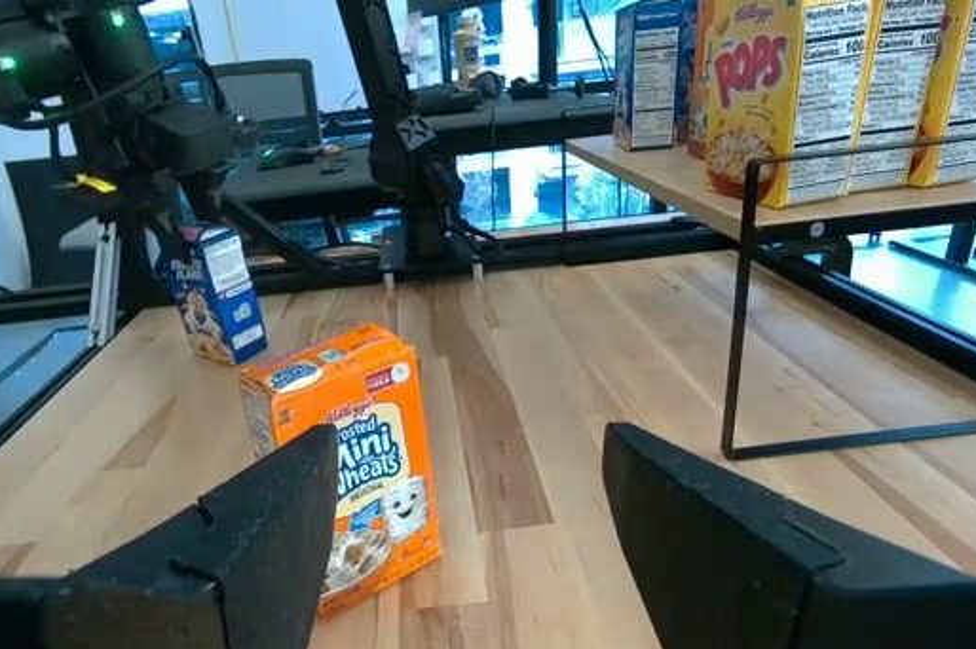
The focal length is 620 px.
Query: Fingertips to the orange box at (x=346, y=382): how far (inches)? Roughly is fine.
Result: 7 inches
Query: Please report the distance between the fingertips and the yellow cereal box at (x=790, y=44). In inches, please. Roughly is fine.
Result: 12 inches
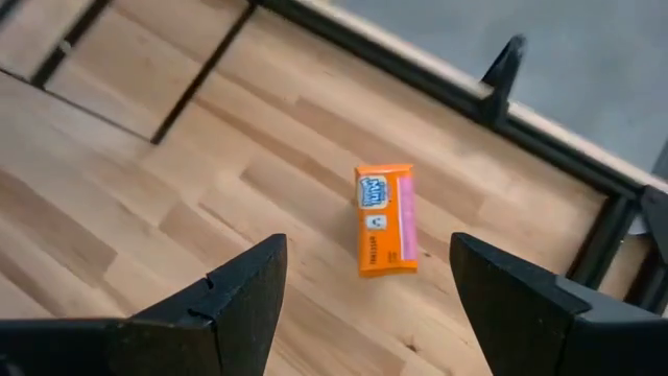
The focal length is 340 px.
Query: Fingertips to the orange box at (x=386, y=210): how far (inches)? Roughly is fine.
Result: 5 inches
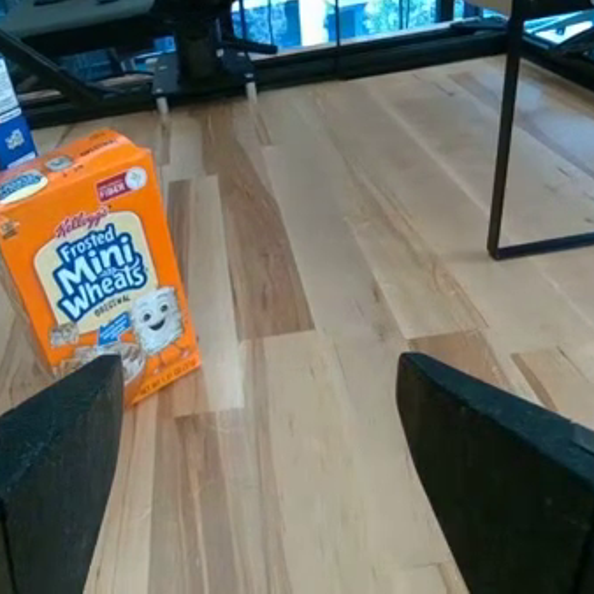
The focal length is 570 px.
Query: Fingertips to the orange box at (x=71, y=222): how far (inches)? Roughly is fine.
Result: 6 inches
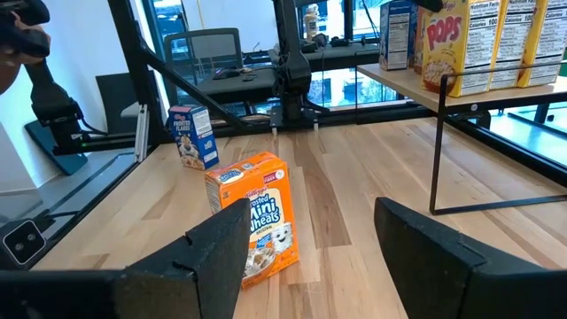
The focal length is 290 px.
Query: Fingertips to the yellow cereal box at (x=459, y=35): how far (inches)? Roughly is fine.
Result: 12 inches
